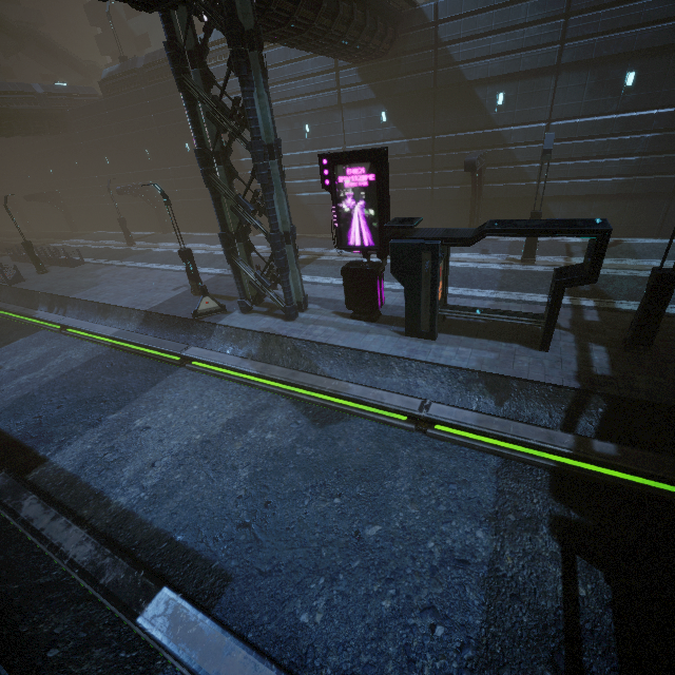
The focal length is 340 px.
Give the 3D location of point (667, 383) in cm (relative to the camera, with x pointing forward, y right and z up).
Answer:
(883, 862, -120)

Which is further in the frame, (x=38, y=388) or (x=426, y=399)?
(x=38, y=388)

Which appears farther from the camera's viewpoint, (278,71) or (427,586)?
(278,71)

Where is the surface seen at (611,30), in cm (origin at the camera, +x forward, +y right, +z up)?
(1511, 1225, 1376)

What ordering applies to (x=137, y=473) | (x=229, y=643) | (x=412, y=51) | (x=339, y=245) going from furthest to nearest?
(x=412, y=51)
(x=339, y=245)
(x=137, y=473)
(x=229, y=643)

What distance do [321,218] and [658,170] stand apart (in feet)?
65.2

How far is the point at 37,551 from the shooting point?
7.89 meters

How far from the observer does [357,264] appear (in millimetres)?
12875

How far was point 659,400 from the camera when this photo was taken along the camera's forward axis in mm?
8367

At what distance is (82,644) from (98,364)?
11.9 metres

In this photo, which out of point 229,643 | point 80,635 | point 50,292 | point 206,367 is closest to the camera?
point 229,643

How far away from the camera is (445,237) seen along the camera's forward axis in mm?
10250

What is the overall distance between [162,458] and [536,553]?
974cm

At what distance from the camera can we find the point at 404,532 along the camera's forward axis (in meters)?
7.38

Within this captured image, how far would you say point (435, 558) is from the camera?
6.87 m

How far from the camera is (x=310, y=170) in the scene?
24875mm

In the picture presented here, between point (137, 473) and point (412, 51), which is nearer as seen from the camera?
point (137, 473)

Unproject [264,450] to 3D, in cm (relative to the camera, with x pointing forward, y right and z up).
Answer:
(981, -213, -330)

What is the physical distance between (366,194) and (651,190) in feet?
53.2

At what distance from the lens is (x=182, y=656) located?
539 centimetres

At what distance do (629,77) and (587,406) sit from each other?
16.8 m

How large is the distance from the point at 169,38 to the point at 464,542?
1632 cm

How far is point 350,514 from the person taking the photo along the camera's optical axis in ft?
25.8
